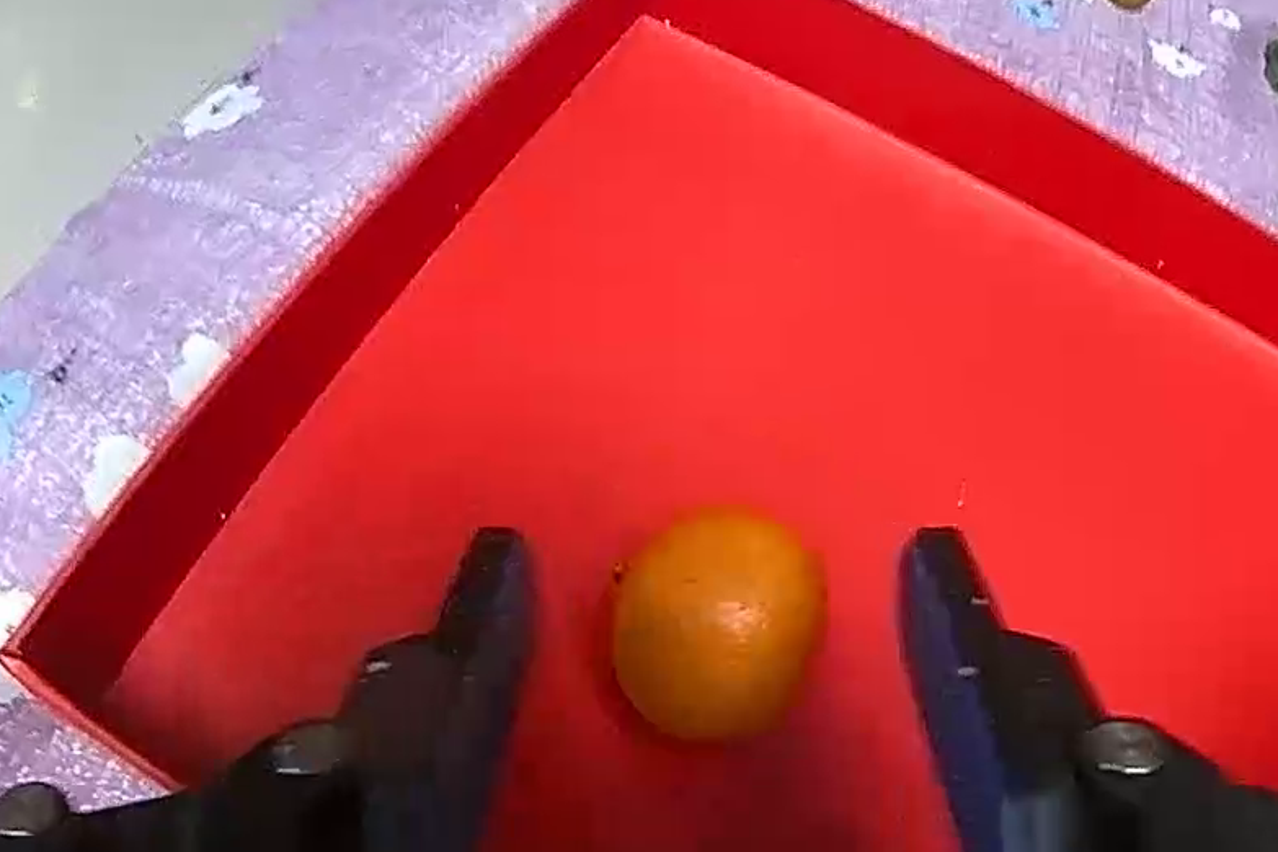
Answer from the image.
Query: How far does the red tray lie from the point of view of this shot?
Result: 26.0 cm
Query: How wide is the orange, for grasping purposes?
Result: 3.1 cm
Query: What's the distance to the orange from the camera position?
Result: 12.8 cm
